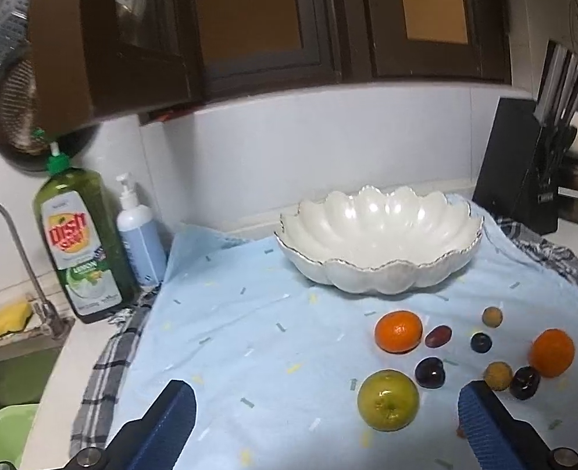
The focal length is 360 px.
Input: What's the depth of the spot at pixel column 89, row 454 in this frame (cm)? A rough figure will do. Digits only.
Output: 7
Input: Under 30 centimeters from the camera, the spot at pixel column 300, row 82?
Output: Nope.
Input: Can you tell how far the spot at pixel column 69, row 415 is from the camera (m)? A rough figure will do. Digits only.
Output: 0.30
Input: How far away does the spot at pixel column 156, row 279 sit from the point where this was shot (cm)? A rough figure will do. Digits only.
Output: 53
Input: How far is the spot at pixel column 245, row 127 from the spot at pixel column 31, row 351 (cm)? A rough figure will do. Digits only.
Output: 51
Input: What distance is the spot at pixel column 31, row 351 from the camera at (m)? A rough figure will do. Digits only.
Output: 0.46
